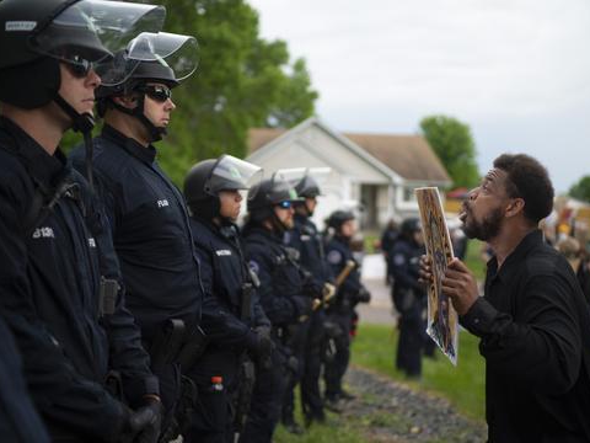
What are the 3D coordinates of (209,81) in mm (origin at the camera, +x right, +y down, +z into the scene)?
(-2568, -4197, 25580)

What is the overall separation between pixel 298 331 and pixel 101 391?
7.30m

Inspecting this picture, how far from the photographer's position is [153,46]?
15.0 feet

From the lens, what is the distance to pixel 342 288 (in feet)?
40.3

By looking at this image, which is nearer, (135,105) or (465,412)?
(135,105)

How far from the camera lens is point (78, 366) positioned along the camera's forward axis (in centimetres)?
298

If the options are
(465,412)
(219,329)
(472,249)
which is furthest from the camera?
(472,249)

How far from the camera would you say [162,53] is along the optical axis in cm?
466

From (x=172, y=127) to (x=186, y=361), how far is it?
20.1 m

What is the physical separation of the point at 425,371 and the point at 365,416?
3.55 meters

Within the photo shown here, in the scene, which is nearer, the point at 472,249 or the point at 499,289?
the point at 499,289

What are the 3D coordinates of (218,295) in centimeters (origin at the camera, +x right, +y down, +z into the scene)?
(-55, 53, 606)

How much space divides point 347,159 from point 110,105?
174 feet

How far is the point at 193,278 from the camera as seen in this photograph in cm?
459

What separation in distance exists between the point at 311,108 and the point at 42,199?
6205cm

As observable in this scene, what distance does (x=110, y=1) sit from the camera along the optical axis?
3569mm

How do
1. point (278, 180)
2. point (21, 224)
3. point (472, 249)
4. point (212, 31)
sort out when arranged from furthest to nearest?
point (472, 249)
point (212, 31)
point (278, 180)
point (21, 224)

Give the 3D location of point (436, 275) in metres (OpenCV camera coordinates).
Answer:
(0.67, 0.25, 4.02)

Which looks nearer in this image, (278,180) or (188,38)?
(188,38)

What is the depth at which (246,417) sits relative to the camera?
24.9ft

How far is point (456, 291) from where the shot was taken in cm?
372

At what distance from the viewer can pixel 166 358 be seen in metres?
4.52

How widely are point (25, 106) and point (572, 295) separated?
2.47 meters
